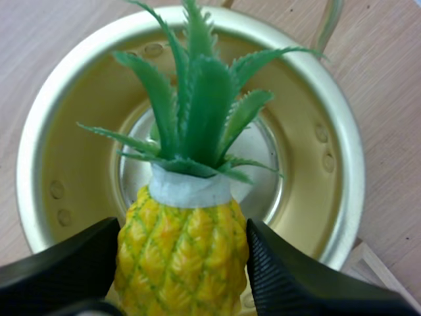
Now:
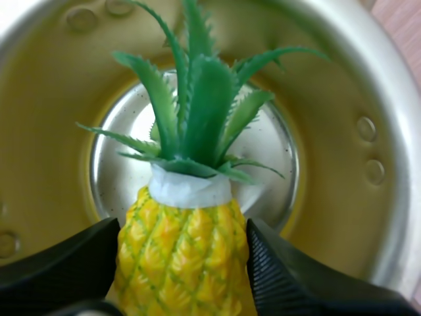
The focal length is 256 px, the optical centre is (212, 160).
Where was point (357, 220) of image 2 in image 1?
[320, 200]
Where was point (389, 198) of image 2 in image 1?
[337, 180]
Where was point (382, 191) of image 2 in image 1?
[334, 176]
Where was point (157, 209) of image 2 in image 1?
moved
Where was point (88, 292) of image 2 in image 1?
on the gripper
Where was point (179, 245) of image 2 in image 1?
moved
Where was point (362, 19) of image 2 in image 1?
[313, 63]
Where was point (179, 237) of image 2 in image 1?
moved
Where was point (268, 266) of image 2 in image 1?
on the gripper
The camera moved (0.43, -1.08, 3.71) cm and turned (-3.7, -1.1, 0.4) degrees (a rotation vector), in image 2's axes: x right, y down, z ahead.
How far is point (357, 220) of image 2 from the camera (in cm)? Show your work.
Match in image 1: (320, 200)
Lens distortion: small
Corrected for the turn = (320, 200) rotated by (3.7, 1.1, -0.4) degrees = (325, 183)
Parallax in y = 183 - 220 = -37 px
Pixels from centre = 183 - 160 = 23 px
Depth = (focal length × move down - pixels from centre × move ahead) / parallax = (256 × (-1.08) - 23 × 3.71) / (-37) = (-276.48 - 85.33) / (-37) = -361.81 / (-37) = 9.8 cm
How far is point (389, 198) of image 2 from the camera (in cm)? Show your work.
Match in image 1: (337, 180)
Lens distortion: small
Corrected for the turn = (337, 180) rotated by (3.7, 1.1, -0.4) degrees = (343, 163)
Parallax in x = 343 - 389 = -46 px
Pixels from centre = 343 - 212 = 131 px
Depth = (focal length × move right - pixels from centre × move ahead) / parallax = (256 × 0.43 - 131 × 3.71) / (-46) = (110.08 - 486.01) / (-46) = -375.93 / (-46) = 8.2 cm
